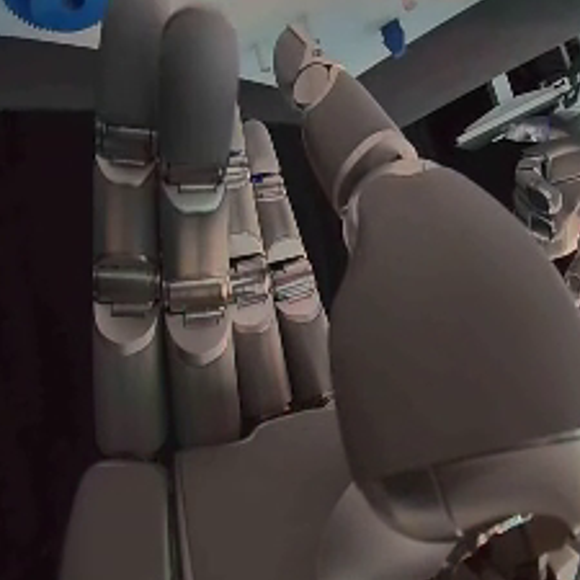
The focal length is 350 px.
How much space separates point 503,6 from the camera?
0.266 metres

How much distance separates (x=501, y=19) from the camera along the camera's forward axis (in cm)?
29.5

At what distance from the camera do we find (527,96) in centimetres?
112.6

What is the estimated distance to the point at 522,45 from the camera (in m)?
0.396

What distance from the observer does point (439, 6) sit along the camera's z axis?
24.1 centimetres

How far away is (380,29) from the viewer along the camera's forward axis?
0.255 metres

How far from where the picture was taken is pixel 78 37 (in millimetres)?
152

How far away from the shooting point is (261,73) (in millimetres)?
267

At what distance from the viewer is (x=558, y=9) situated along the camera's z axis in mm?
296
